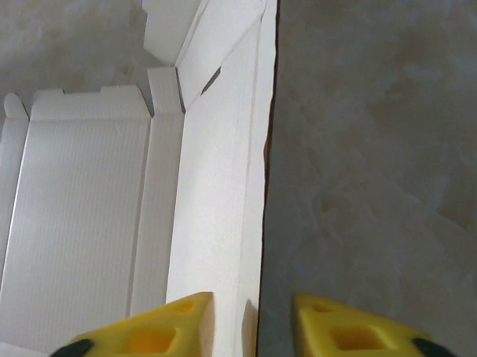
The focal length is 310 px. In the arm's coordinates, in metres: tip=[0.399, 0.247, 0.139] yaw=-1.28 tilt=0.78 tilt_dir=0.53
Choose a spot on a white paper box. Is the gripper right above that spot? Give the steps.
White paper box: pixel (131, 209)
Where the gripper would land: (293, 297)
Error right in the picture ~ -0.131 m
Error up in the picture ~ 0.068 m
Picture right, in the arm's axes = (cos(yaw), sin(yaw)) = (cos(-1.28), sin(-1.28)) = (0.287, -0.958)
Picture up, in the arm's axes = (-sin(yaw), cos(yaw)) = (0.958, 0.287)
Move = error right * picture right + error up * picture up = -0.131 * (0.287, -0.958) + 0.068 * (0.958, 0.287) = (0.028, 0.145) m
Goal = tip + move = (0.399, 0.247) + (0.028, 0.145) = (0.427, 0.392) m
Length of the move = sqrt(0.028**2 + 0.145**2) = 0.148 m
Lined up (within 0.02 m)? 0.148 >= 0.02, so no
